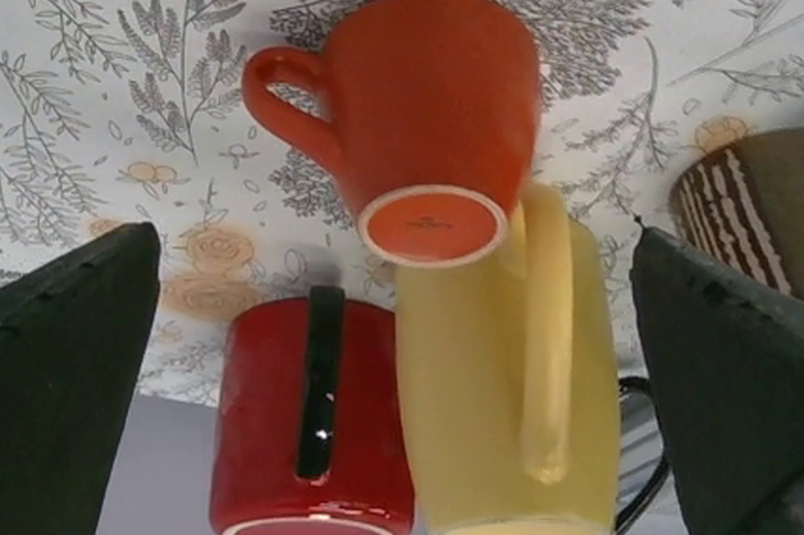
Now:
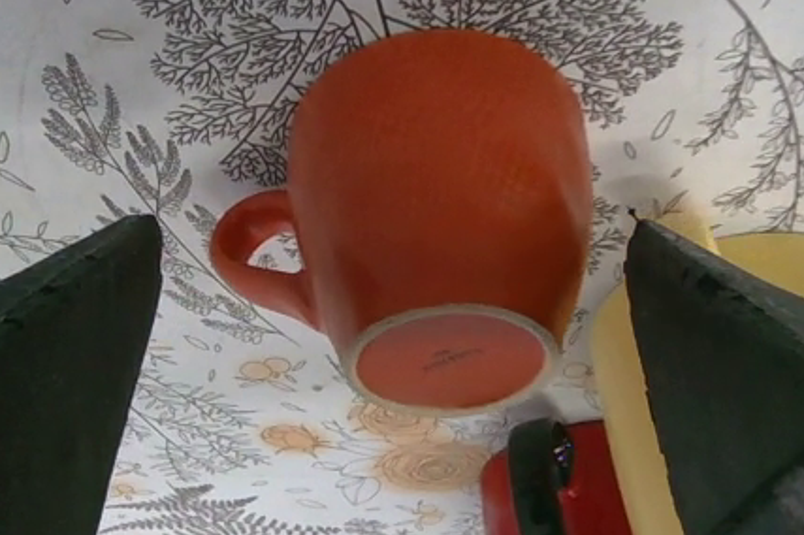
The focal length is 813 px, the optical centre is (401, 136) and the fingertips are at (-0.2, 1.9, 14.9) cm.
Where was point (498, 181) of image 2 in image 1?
[515, 129]
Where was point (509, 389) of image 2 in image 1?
[445, 262]
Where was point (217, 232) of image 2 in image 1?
[250, 64]
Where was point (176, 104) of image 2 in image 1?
out of view
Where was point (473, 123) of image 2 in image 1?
[511, 84]
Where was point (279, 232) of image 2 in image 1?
[299, 86]
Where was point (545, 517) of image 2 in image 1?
[318, 371]
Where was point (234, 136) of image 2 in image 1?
out of view
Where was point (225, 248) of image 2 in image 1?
[257, 79]
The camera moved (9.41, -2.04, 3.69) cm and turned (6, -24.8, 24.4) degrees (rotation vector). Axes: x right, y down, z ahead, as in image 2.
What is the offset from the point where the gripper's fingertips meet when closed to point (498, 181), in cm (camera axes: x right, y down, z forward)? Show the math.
Match in image 1: (515, 129)
Lens distortion: small
With the camera's turn undone = (515, 129) rotated by (-6, 24.8, -24.4) degrees = (916, 81)
Disparity in x = 916 - 498 = 418 px
Pixels from centre = 916 - 401 = 515 px
Depth = (focal length × move right - pixels from centre × move ahead) / disparity = (813 × 9.41 - 515 × 3.69) / 418 = (7650.33 - 1900.35) / 418 = 5749.98 / 418 = 13.8 cm
Right of the camera = (x - centre x) × depth / focal length = (498 - 401) × 13.8 / 813 = 1.6 cm
Down from the camera = (y - centre y) × depth / focal length = (181 - 136) × 13.8 / 813 = 0.8 cm
Offset = (right, down, depth) - fingertips = (1.6, 0.8, 13.8) - (-0.2, 1.9, 14.9) = (1.8, -1.1, -1.1) cm
Between the fingers? maybe
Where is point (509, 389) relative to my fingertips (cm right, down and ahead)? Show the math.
Match in image 1: (445, 262)
Lens distortion: small
With the camera's turn undone = (445, 262) rotated by (-6, 24.8, -24.4) degrees = (906, 257)
Disparity in x = 906 - 509 = 397 px
Pixels from centre = 906 - 401 = 505 px
Depth = (focal length × move right - pixels from centre × move ahead) / disparity = (813 × 9.41 - 505 × 3.69) / 397 = (7650.33 - 1863.45) / 397 = 5786.88 / 397 = 14.6 cm
Right of the camera = (x - centre x) × depth / focal length = (509 - 401) × 14.6 / 813 = 1.9 cm
Down from the camera = (y - centre y) × depth / focal length = (389 - 136) × 14.6 / 813 = 4.5 cm
Offset = (right, down, depth) - fingertips = (1.9, 4.5, 14.6) - (-0.2, 1.9, 14.9) = (2.1, 2.6, -0.3) cm
Between the fingers? maybe
